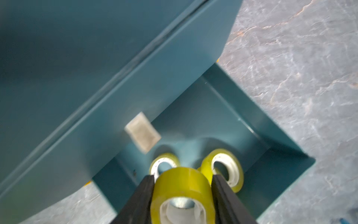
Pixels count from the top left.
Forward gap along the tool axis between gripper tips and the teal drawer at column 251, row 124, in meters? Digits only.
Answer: 0.087
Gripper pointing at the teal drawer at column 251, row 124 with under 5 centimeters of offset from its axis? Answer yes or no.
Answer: no
